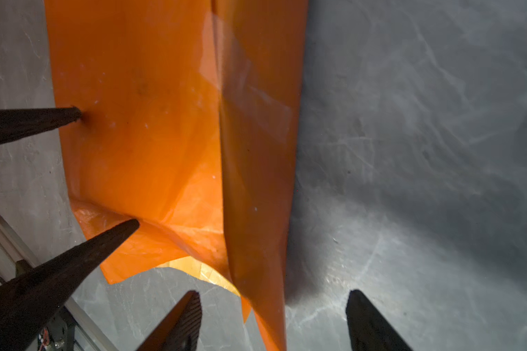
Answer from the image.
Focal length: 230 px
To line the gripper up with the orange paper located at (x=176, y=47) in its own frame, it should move 36 millimeters to the left and 86 millimeters up.
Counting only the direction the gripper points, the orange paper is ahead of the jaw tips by 40 millimeters.
